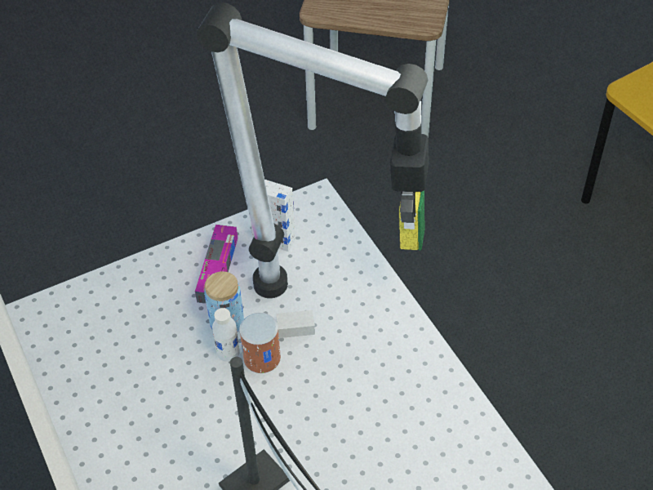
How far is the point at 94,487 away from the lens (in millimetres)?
1900

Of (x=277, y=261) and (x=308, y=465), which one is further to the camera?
(x=277, y=261)

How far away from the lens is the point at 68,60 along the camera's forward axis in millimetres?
3741

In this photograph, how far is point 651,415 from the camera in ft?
9.06

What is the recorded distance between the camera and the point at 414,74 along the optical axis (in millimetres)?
1664

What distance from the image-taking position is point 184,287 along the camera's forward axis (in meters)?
2.19

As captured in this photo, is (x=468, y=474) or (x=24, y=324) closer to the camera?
(x=468, y=474)

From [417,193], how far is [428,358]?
0.38m

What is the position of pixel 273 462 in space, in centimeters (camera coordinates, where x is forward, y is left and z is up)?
(190.9, 9.9, -40.1)

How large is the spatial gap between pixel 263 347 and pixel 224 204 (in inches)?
53.20

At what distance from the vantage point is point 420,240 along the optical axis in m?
1.88

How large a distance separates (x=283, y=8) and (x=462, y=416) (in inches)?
91.36

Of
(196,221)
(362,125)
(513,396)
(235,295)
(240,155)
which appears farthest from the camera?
(362,125)

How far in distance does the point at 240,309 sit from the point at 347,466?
384mm

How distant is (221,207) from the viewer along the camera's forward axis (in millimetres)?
3266

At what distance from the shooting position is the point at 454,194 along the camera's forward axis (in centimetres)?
328.4

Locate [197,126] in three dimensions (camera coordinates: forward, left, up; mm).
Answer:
(3507, 438, 402)

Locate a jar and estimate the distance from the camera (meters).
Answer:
[224,296], 2.010 meters

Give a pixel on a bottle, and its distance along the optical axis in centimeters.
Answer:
(225, 336), 200.3 centimeters
